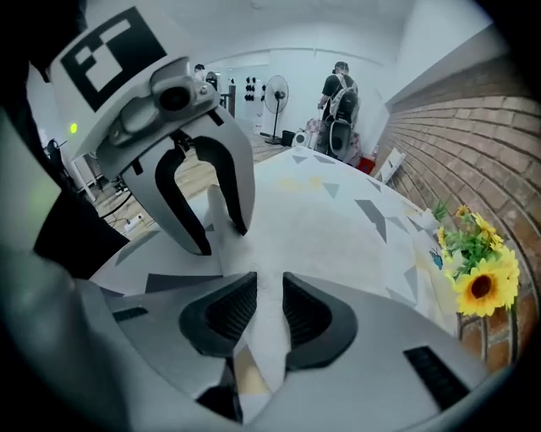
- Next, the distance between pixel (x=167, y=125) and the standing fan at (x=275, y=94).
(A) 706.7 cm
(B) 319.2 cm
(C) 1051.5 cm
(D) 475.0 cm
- (B)
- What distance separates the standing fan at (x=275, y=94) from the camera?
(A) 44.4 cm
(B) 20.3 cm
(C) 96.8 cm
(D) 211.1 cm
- (D)
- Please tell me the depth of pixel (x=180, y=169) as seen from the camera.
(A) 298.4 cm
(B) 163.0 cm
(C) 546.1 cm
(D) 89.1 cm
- (B)
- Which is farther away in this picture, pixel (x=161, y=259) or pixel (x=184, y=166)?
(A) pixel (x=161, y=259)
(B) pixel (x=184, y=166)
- (B)
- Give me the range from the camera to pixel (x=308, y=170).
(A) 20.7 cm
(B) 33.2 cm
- (B)
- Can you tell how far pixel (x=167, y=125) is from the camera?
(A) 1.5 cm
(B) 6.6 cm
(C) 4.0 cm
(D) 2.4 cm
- (B)
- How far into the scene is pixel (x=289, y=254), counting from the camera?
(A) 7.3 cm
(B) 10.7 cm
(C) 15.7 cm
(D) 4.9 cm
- (C)
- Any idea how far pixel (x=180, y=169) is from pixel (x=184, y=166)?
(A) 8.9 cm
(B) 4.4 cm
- (A)
